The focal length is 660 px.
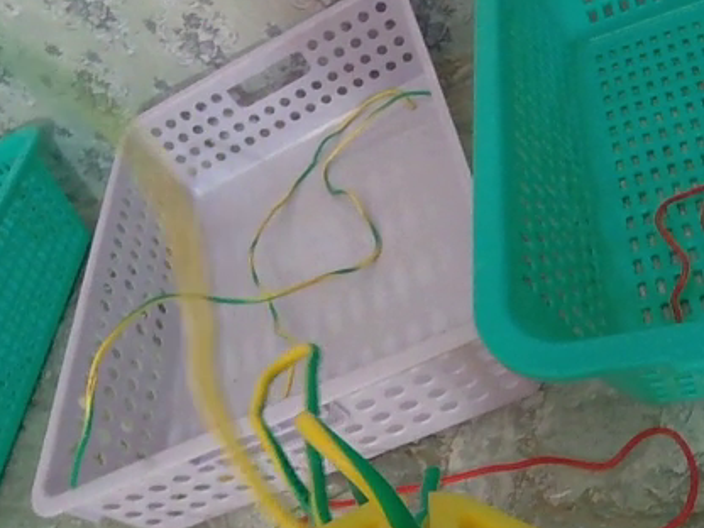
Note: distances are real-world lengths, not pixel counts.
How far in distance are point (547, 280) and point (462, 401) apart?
0.077 m

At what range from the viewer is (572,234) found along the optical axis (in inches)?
12.40

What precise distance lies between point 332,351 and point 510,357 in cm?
19.7

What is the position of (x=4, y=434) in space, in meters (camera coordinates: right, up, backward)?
(-0.253, -0.125, -0.501)

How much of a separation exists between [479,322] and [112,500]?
0.667ft

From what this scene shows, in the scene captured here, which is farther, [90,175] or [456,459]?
[90,175]

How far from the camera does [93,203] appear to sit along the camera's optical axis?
69.7cm

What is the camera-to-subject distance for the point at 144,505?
333 mm

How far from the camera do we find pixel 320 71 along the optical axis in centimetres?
52.9

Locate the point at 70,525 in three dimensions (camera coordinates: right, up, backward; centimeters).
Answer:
(-17.8, -16.7, -43.0)

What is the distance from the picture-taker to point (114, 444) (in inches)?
15.22

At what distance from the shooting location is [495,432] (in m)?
0.317

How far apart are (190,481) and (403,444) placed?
0.104 metres

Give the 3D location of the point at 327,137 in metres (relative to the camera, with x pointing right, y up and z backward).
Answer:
(-0.019, 0.102, -0.543)

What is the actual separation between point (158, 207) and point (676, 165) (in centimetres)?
38.1

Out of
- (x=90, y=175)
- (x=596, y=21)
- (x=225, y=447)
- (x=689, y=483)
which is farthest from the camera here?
(x=90, y=175)

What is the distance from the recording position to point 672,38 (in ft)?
1.351

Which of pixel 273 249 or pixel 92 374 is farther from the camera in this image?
pixel 273 249

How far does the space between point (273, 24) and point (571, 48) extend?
0.767ft

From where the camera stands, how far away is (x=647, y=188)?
0.350 meters

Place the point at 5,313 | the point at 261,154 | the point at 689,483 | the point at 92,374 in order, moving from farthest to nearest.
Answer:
the point at 261,154 → the point at 5,313 → the point at 92,374 → the point at 689,483

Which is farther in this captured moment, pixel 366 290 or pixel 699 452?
pixel 366 290

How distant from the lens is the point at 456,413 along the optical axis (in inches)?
12.51
